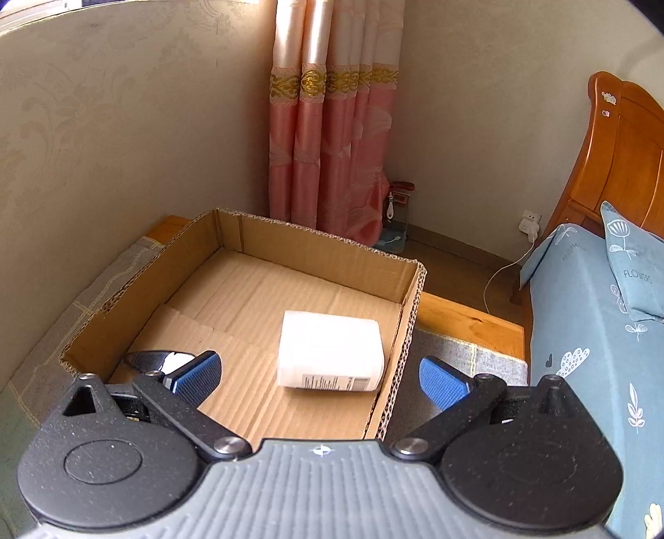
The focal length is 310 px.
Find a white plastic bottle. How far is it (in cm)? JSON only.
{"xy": [330, 350], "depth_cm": 24.6}
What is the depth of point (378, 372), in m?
0.237
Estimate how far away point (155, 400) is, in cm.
7.1
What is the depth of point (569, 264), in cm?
72.9
